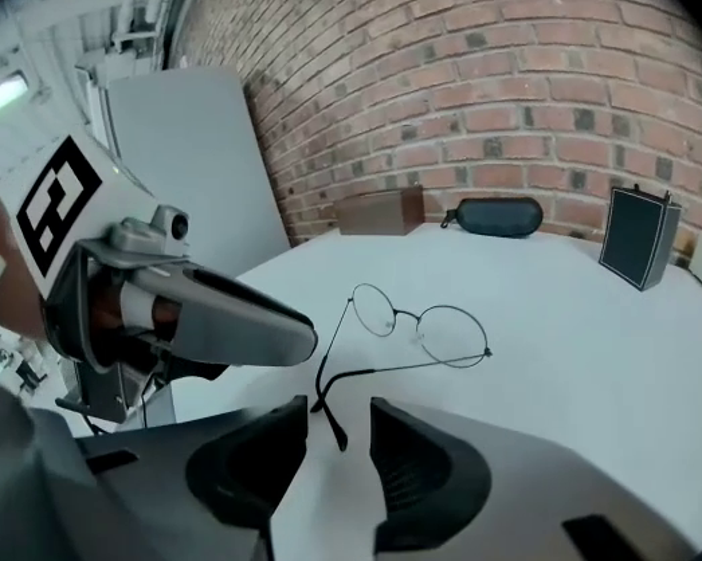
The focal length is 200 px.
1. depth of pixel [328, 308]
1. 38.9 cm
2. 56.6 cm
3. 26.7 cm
3
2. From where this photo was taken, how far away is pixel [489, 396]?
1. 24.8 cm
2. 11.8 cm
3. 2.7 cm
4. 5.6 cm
2
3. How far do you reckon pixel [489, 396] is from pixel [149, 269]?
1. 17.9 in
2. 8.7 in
2
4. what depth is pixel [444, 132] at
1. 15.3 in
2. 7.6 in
1
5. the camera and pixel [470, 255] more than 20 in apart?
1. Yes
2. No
2
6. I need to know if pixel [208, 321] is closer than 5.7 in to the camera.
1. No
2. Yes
2
